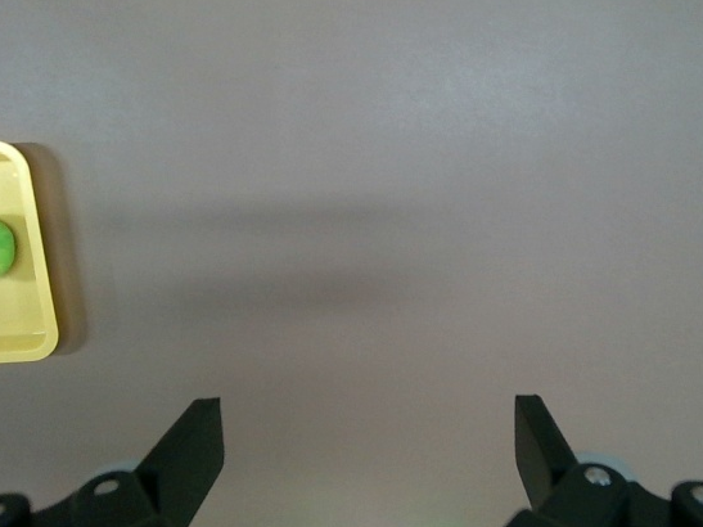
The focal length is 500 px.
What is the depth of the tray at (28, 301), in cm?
60.7
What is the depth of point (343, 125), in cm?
57.7
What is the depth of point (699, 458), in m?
0.646
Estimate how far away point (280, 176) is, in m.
0.588
